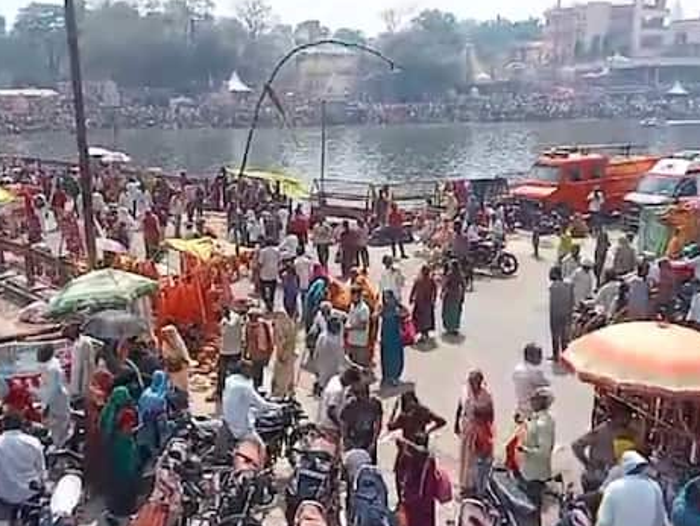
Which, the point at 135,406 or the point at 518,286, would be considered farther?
the point at 518,286

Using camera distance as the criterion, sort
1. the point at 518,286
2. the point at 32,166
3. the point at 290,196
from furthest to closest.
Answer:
the point at 32,166
the point at 290,196
the point at 518,286

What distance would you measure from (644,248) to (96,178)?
1535 centimetres

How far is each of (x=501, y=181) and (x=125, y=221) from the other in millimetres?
10610

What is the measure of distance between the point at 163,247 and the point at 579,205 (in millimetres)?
12544

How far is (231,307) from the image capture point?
14481 millimetres

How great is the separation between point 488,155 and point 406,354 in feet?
210

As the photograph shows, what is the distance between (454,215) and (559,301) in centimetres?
920

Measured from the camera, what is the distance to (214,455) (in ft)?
28.8

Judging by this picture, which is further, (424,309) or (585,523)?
(424,309)

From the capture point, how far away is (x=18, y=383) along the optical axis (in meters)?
10.1

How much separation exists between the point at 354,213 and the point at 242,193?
9.53 ft

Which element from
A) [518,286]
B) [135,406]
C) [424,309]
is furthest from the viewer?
[518,286]

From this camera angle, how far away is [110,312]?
11.4 metres

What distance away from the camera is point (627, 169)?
26.9 meters

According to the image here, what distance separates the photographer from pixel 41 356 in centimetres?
940

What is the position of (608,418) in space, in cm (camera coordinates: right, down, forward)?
(236, 143, 930)

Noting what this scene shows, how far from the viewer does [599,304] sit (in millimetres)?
13697

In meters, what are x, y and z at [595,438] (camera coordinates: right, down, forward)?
(2.09, 1.49, 8.63)

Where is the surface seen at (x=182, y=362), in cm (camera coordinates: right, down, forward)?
(-184, 110, 1111)

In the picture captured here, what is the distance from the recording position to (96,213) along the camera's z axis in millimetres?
22846

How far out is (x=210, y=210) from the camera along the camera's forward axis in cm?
2703

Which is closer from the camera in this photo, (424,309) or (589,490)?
(589,490)
